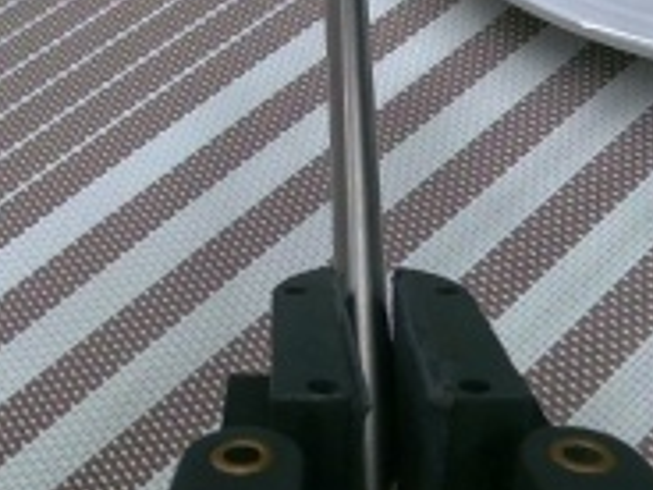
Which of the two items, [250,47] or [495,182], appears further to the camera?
[250,47]

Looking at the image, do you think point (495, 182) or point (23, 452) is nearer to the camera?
point (23, 452)

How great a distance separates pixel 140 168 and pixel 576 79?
0.105m

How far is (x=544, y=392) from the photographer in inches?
5.62

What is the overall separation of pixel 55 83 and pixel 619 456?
0.580 feet

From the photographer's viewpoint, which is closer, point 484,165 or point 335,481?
point 335,481

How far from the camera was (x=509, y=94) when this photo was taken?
18.5cm

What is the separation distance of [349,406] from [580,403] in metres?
0.079

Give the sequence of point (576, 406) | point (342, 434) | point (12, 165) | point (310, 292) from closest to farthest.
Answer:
point (342, 434) < point (310, 292) < point (576, 406) < point (12, 165)

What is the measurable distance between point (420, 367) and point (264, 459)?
2.2 cm

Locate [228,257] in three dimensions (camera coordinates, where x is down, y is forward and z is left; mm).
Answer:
(3, 166, 21)

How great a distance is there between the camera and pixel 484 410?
7.5 cm

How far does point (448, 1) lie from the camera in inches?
8.08

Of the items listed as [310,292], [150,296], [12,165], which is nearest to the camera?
[310,292]

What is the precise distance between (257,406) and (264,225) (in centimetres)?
8.9

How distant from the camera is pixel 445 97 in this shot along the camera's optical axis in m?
0.186

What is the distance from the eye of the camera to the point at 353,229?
0.347ft

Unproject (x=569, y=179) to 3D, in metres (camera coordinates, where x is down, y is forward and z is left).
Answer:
(-0.014, 0.170, -0.053)

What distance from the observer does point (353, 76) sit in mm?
120

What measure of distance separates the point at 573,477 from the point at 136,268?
0.119 meters

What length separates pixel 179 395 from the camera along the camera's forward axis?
14.9 centimetres

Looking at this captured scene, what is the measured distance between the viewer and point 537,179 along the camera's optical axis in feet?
0.559

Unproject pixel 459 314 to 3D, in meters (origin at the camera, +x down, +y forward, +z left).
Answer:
(0.009, 0.094, -0.016)
